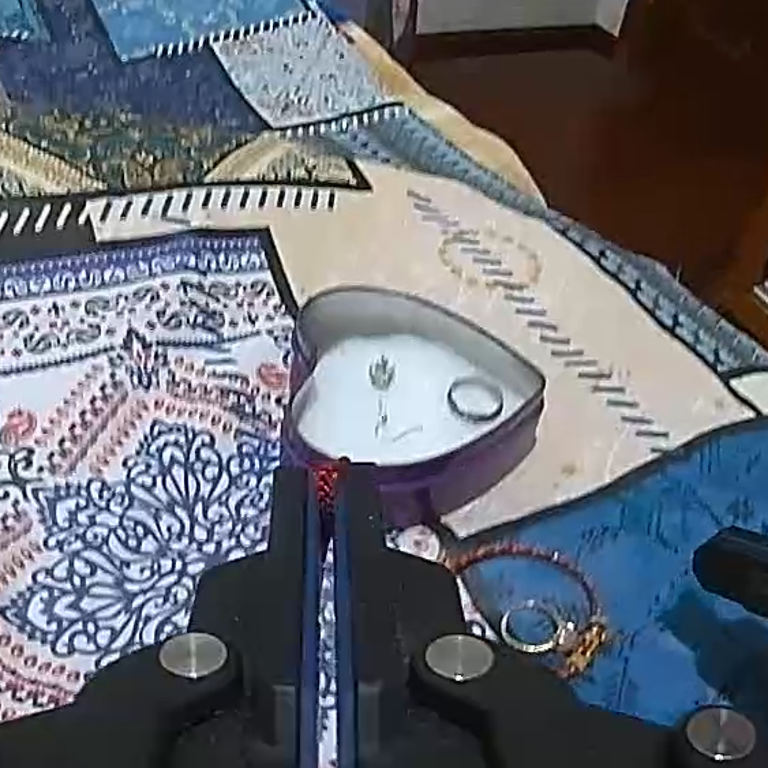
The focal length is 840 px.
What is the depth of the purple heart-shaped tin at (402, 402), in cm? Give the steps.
Actual span ≈ 9.8 cm
Edge pixels: (300, 333), (508, 474)
Apparent span = sqrt((508 - 300)^2 + (474 - 333)^2) = 251 px
Distance = focal length * actual span / apparent span = 840 * 9.8 / 251 = 32.8 cm
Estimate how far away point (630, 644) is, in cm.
25.0
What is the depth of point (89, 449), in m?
0.298
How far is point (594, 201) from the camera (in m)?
1.714
